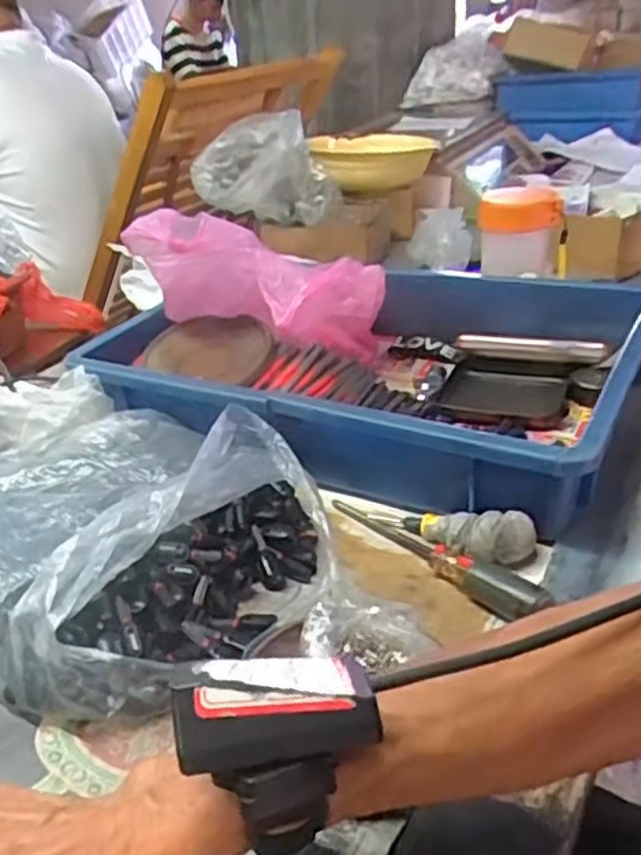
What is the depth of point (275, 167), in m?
0.951
